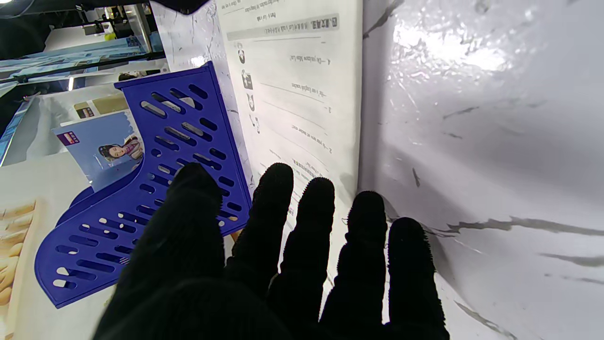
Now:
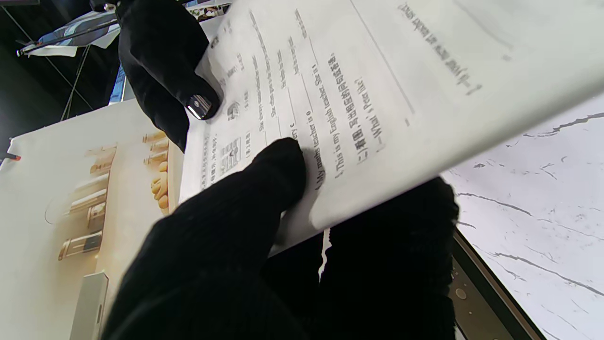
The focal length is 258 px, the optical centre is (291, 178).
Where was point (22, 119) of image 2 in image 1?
out of view
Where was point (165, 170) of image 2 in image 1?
[17, 254]
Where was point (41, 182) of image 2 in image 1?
out of view
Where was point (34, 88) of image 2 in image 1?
out of view
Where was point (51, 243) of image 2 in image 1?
out of view
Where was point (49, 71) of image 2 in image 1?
out of view
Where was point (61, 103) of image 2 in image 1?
out of view
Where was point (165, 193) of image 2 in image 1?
[9, 285]
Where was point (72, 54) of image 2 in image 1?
out of view
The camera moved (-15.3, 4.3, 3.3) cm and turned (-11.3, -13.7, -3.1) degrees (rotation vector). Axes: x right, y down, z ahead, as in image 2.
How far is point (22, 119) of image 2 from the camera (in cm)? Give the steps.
In image 1: out of view, so can't triangulate
Depth ≈ 314.2 cm
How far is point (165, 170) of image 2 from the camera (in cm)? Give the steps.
In image 1: (17, 254)
Lens distortion: too large to triangulate
Depth ≈ 80.5 cm
